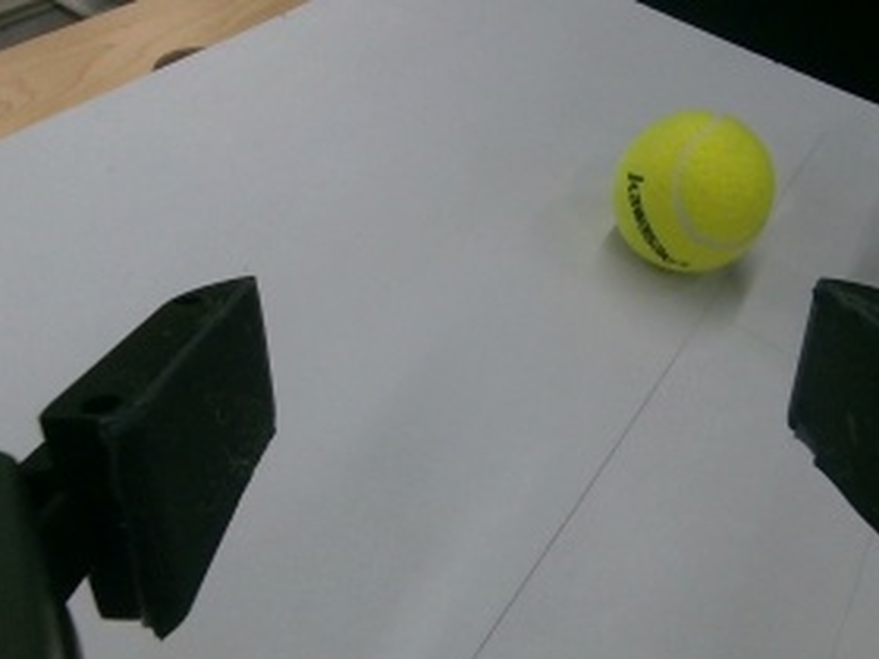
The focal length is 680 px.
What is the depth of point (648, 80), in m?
0.418
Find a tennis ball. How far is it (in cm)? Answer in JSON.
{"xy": [695, 174], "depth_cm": 26.4}
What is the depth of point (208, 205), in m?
0.294
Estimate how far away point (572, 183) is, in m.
0.342
